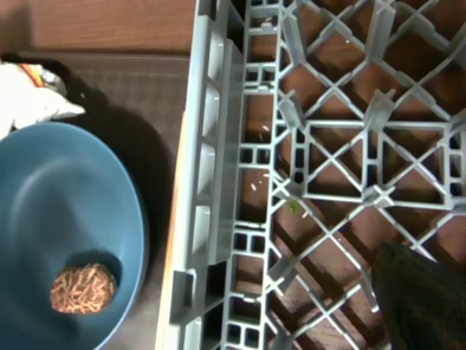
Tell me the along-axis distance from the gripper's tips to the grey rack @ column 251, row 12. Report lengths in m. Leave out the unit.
0.266
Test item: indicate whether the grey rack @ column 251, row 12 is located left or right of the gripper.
right
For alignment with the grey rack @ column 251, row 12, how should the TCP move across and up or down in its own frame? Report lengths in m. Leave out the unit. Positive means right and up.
0.060, 0.031
